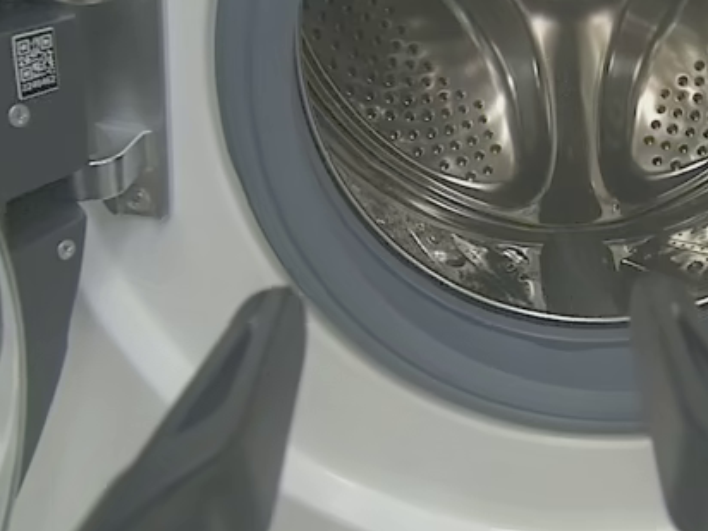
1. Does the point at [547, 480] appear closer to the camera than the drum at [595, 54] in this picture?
yes
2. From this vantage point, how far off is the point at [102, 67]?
Maybe 13.2 inches.
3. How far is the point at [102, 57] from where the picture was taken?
That's 13.1 inches.
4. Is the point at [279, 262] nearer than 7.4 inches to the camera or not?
no
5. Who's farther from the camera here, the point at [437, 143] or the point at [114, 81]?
The more distant is the point at [437, 143].
